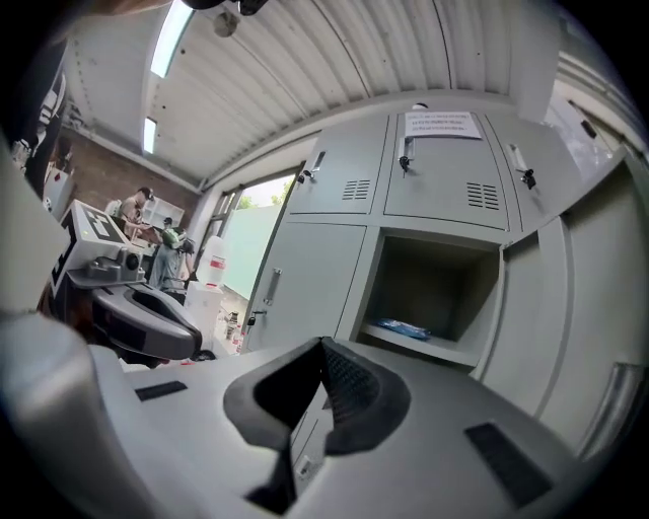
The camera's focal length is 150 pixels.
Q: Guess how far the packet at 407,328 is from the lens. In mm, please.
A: 294mm
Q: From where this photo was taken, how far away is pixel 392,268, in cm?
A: 65cm
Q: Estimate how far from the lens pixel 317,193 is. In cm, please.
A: 43cm
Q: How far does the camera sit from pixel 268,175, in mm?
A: 2211mm
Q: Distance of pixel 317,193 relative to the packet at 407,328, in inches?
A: 17in
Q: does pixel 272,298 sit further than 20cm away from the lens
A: yes
